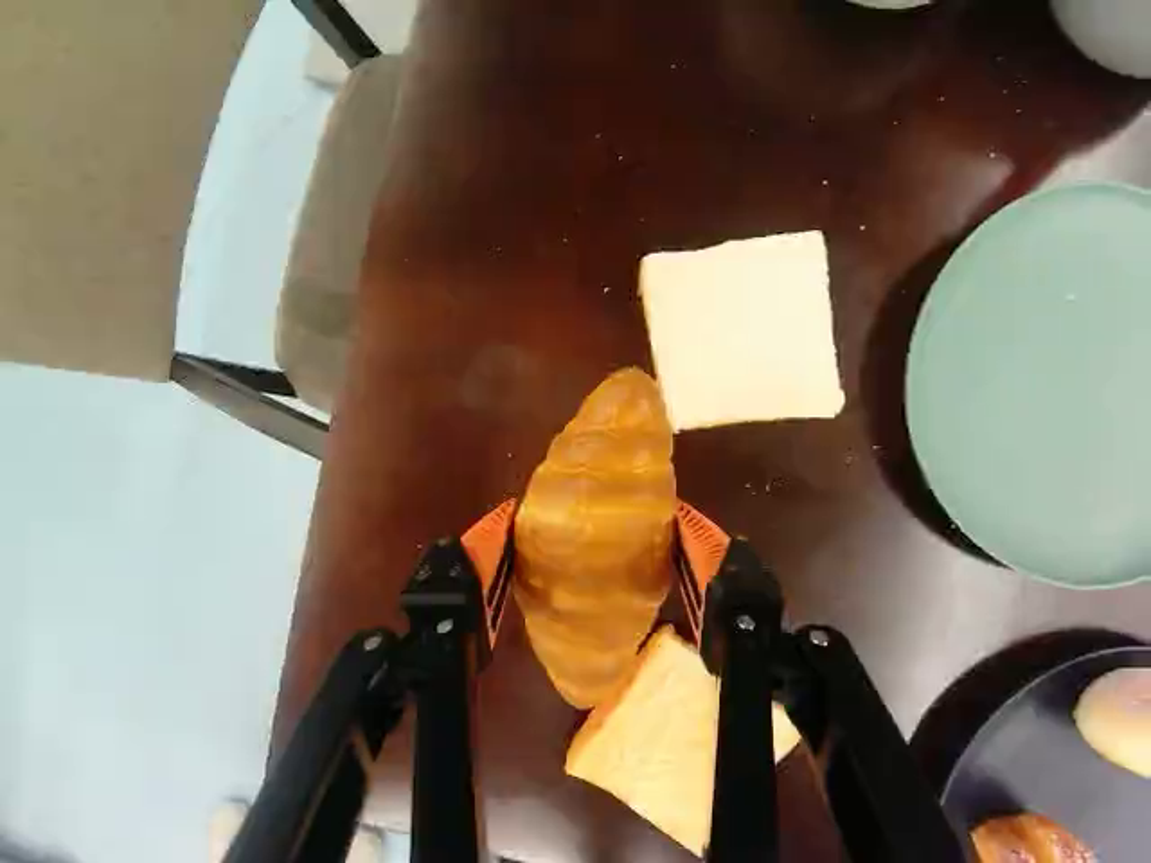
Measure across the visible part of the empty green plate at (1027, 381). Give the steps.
True span ~ 23.6 cm
Edges: (1027, 195), (1027, 574)
Span in the image = 574 - 195 = 379 px
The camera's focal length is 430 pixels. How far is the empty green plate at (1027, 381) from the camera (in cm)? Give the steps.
Depth = focal length * true span / span in the image = 430 * 23.6 / 379 = 26.8 cm
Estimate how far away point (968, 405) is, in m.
0.27
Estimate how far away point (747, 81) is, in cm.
27.4
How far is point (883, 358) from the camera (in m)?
0.28
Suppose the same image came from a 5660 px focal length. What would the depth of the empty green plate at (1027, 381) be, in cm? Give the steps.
Depth = focal length * true span / span in the image = 5660 * 23.6 / 379 = 352.4 cm
